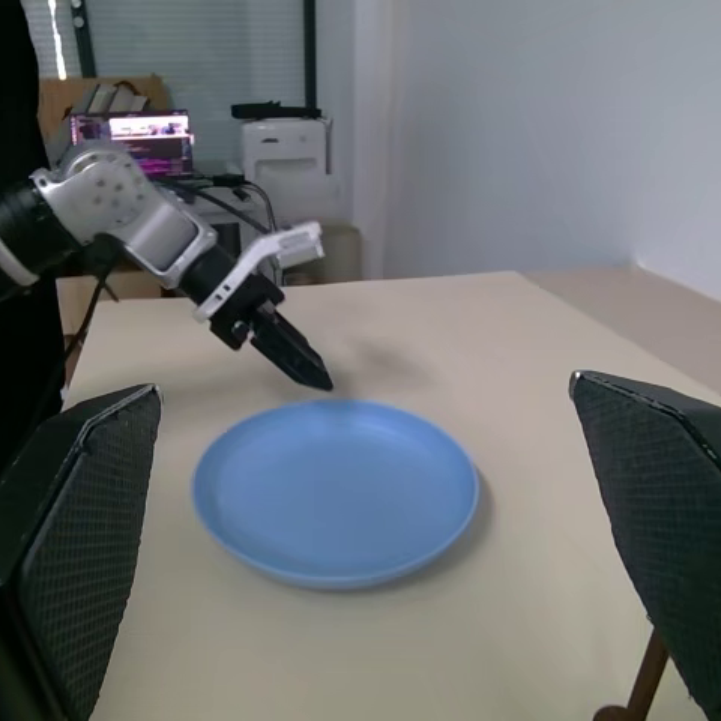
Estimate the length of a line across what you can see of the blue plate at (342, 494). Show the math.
Real size ≈ 17.9 cm
Edge pixels: (193, 494), (479, 494)
Size in the image = 479 - 193 = 286 px
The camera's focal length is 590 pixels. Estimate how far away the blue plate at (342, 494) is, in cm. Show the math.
Distance = focal length · real size / size in the image = 590 · 17.9 / 286 = 36.9 cm
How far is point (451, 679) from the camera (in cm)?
27.8
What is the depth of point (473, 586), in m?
0.329
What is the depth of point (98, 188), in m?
0.409
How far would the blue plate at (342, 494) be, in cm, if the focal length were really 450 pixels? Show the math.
Distance = focal length · real size / size in the image = 450 · 17.9 / 286 = 28.2 cm
